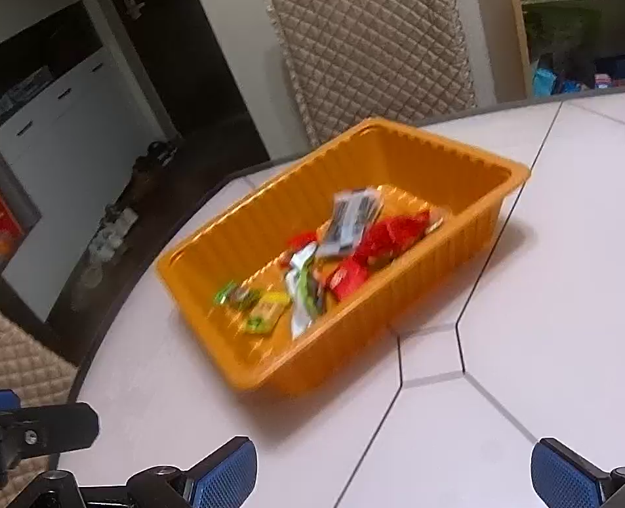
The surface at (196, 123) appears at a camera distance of 319.1cm.
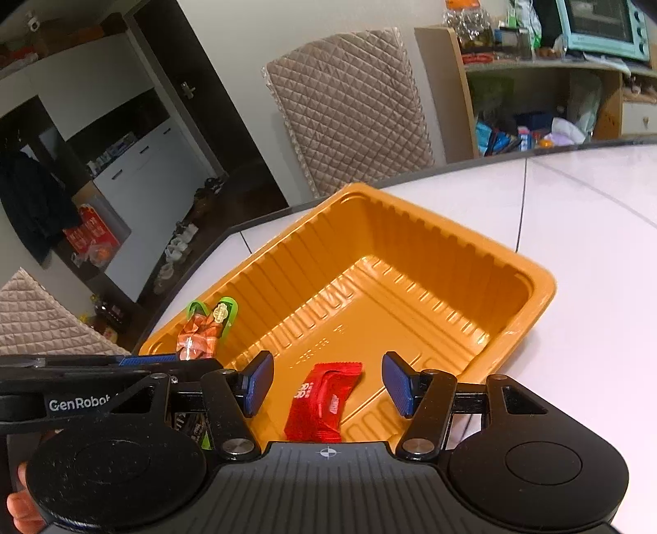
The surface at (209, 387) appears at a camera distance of 8.3cm.
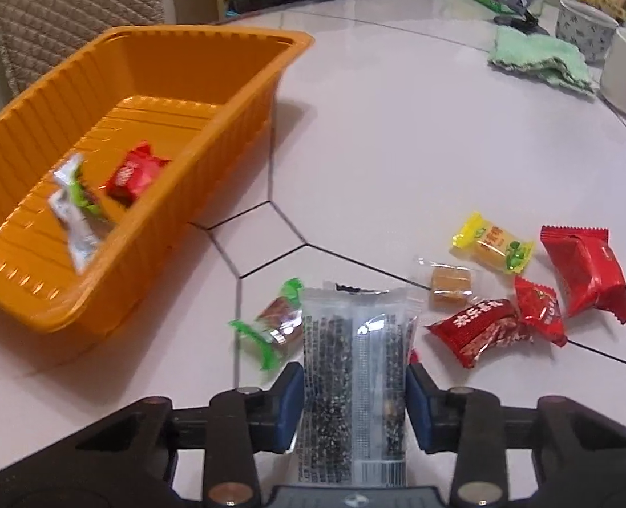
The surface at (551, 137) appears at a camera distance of 32.6cm.
